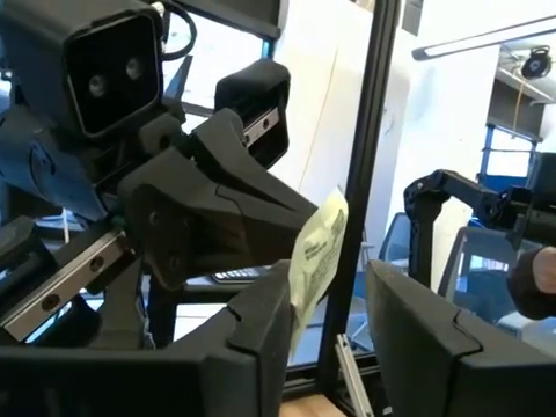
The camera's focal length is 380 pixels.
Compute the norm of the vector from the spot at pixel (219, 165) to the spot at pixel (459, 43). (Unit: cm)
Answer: 322.7cm.
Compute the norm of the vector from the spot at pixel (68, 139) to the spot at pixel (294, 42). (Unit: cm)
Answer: 301.7cm.
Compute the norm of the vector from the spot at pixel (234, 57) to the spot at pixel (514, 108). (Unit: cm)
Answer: 338.0cm.
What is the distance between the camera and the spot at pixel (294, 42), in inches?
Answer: 114.4in.
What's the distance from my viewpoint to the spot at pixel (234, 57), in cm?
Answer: 281.8cm.
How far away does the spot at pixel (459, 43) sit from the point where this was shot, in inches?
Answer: 110.3in.
